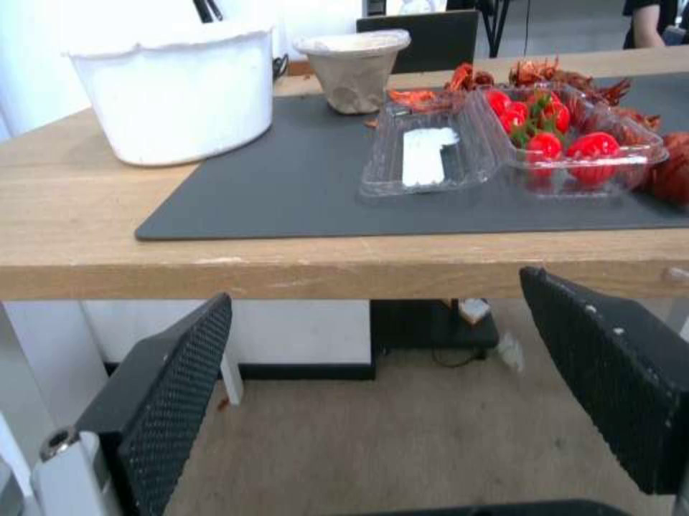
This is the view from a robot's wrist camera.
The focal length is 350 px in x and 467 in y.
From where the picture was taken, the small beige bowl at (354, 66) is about 15.8 inches away.
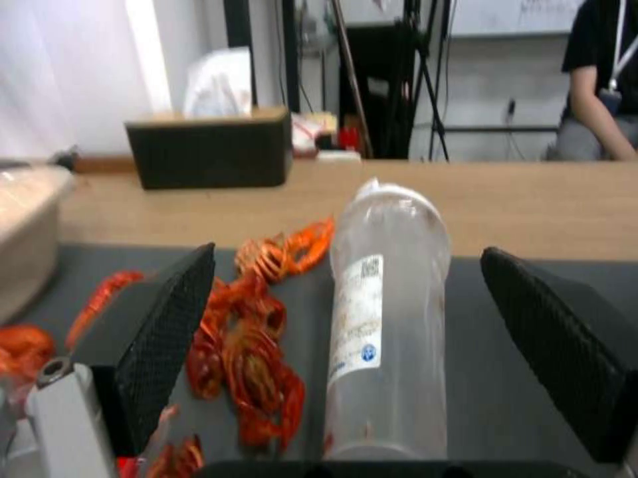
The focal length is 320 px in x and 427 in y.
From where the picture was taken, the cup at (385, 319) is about 6.6 inches away.
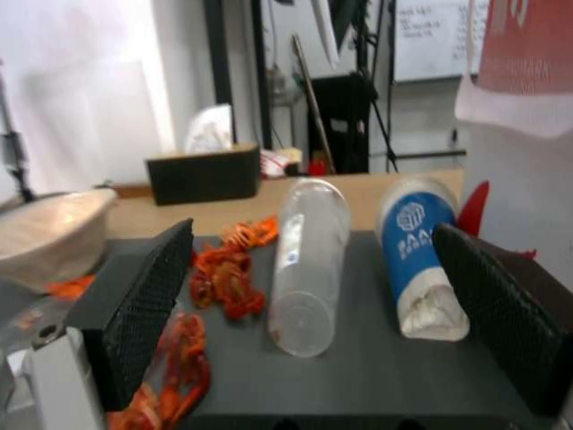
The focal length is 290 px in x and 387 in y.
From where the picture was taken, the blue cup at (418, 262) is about 10.0 inches away.
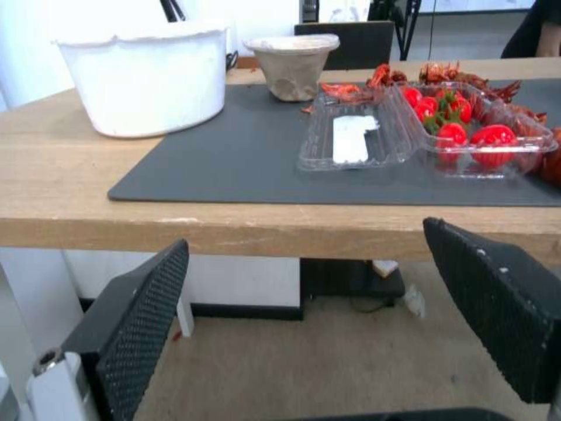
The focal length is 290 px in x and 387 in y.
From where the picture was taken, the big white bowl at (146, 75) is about 12.8 inches away.
